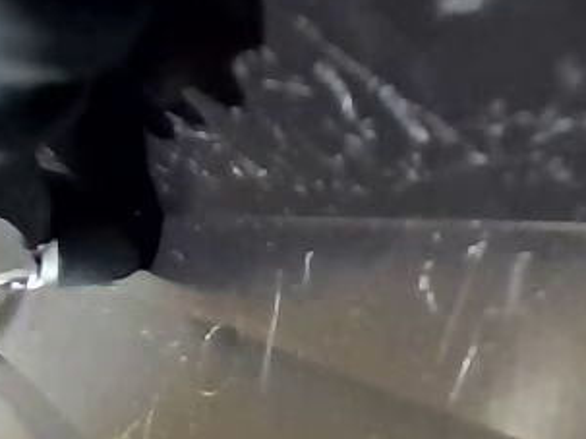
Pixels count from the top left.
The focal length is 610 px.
1. need distance the surface at (95, 262) to the surface at (432, 337)
Use mm. Tell me briefly.
Around 70 mm, point to point.
2. Estimate, in the real 3D scene, the distance from the surface at (147, 95) to the surface at (325, 130). Use mm. Answer in a sentence.
It comes to 30 mm.
3. Where along the depth axis is the surface at (459, 343), counting from the camera (mm)? Answer in a sentence.
I'd estimate 75 mm.
4. Give me the direct distance from the surface at (178, 263) to the surface at (459, 343). Use mm. Answer in a sentence.
They're about 61 mm apart.
5. How far back from the lens is the surface at (95, 262) (mm)? Answer in a sentence.
It's roughly 117 mm from the lens.
6. depth of the surface at (534, 285)
Use mm. Tell me briefly.
About 63 mm.
